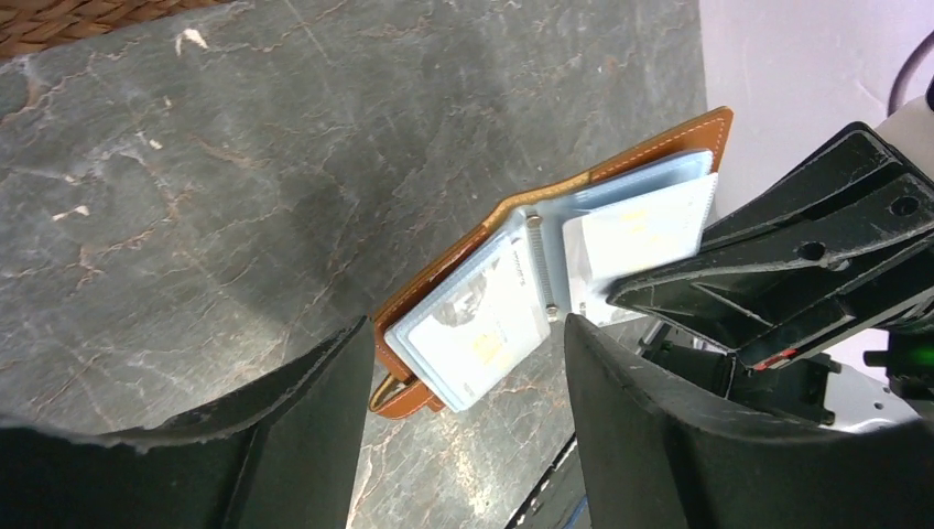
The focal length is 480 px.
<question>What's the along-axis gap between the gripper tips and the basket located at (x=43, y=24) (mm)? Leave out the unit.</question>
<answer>59</answer>
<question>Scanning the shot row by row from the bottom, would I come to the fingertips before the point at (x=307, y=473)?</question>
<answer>no</answer>
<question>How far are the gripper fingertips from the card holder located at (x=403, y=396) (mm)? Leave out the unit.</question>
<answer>55</answer>
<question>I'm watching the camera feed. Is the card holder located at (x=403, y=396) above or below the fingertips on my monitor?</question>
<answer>below</answer>
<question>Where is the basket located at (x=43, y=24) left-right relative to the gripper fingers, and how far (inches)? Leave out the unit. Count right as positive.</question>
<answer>-4.7</answer>
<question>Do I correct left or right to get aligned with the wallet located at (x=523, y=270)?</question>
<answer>right</answer>
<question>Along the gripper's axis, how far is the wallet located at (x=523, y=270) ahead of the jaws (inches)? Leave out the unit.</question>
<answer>1.4</answer>
